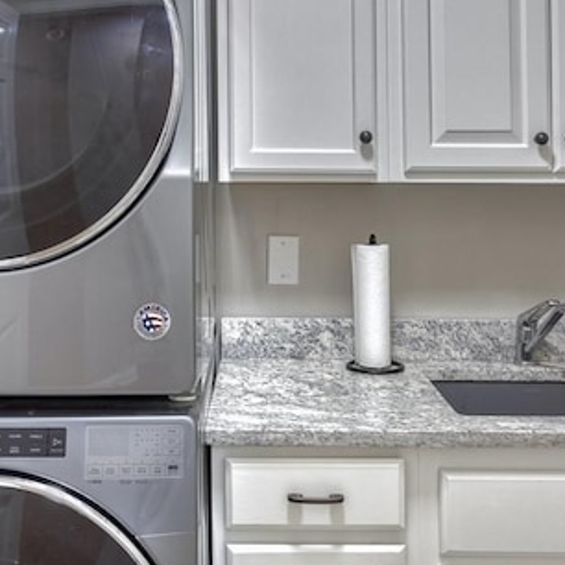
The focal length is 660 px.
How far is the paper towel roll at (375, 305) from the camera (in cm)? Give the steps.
Opposite edges: (371, 242), (374, 370)
Actual size ≈ 31.7 cm
Size in pixels = √((374 - 371)² + (370 - 242)²) = 128 px
Distance from the camera = focal length · actual size / size in pixels = 660 · 31.7 / 128 = 163.5 cm
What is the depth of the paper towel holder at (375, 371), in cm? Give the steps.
Opposite edges: (346, 367), (404, 367)
Actual size ≈ 14.5 cm
Size in pixels = 404 - 346 = 58 px
Distance from the camera = focal length · actual size / size in pixels = 660 · 14.5 / 58 = 165.0 cm
